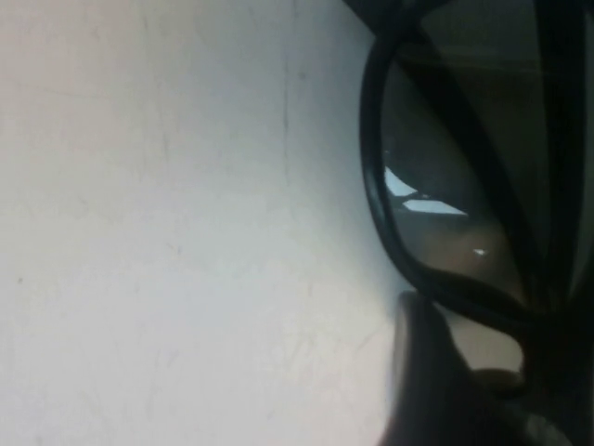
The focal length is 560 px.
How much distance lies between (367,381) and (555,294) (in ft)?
0.16

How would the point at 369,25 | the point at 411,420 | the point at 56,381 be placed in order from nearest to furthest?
the point at 411,420, the point at 369,25, the point at 56,381

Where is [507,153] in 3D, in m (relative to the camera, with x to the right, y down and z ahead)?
(0.042, -0.016, 0.113)

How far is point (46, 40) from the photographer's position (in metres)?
0.11

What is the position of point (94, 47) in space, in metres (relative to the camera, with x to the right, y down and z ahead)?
(-0.040, -0.037, 0.113)

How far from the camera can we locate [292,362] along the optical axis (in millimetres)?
139

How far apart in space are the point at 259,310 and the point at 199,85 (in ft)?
0.17

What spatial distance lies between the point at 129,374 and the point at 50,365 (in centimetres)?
2.0

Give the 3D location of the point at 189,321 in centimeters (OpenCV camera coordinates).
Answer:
(-2.5, 2.1, 13.6)

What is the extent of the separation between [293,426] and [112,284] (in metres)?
0.06

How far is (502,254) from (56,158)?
0.319 feet

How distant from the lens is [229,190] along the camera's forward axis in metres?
0.12

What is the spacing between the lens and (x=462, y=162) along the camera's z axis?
0.11 m

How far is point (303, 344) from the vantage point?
13.7 centimetres

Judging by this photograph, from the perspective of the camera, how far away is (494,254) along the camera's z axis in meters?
0.12

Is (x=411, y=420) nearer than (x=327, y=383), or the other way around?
(x=411, y=420)

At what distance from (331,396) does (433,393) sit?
6.8cm

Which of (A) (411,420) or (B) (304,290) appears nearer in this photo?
(A) (411,420)

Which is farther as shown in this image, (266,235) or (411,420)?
(266,235)

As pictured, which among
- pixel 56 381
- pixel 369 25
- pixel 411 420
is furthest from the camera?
pixel 56 381

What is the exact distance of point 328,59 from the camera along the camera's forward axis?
0.11m

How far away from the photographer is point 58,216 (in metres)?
0.13

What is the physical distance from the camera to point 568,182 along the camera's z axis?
0.369ft
